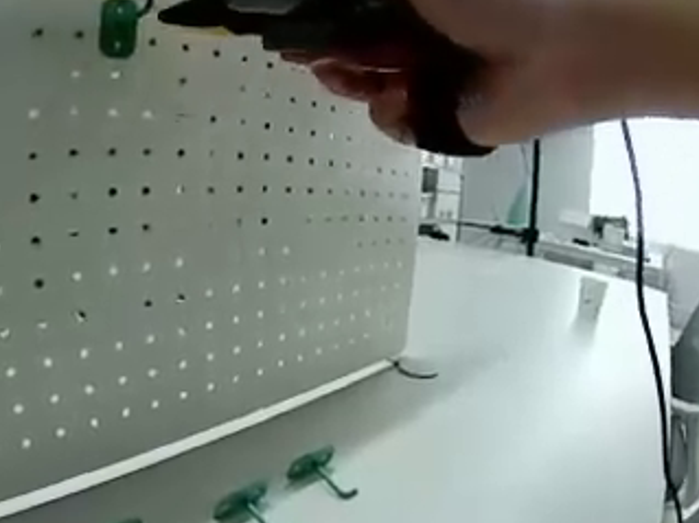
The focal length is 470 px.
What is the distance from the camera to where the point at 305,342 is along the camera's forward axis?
1.415 feet

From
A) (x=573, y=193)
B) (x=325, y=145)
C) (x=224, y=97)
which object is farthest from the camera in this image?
(x=573, y=193)

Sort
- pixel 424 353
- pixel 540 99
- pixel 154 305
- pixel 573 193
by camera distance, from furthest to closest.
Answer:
pixel 573 193
pixel 424 353
pixel 154 305
pixel 540 99

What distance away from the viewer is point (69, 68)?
0.225 metres

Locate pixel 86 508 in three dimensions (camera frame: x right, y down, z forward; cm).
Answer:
(-17.5, 16.3, 24.2)

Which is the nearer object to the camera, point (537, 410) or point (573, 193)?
point (537, 410)

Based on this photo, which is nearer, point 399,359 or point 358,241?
point 358,241

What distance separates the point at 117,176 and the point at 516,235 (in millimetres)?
2145

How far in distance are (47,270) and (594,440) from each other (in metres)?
0.504

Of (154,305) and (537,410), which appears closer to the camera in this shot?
(154,305)

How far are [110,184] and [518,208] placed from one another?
2192mm

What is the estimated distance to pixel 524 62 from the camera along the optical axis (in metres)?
0.157

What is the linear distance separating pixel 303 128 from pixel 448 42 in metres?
0.219

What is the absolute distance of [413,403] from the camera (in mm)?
464

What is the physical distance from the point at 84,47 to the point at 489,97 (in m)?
0.228

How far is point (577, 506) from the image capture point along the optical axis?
30.2cm

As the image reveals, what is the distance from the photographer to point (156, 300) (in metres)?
0.299

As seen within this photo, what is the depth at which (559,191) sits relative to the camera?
489.2cm

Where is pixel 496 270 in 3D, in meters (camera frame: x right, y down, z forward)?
(0.468, 0.014, 1.432)

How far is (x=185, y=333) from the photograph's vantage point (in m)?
0.322

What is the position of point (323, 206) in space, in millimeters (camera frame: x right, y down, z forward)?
(-23, -50, 420)

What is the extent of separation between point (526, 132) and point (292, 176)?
235 millimetres

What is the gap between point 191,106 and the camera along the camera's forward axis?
0.299m
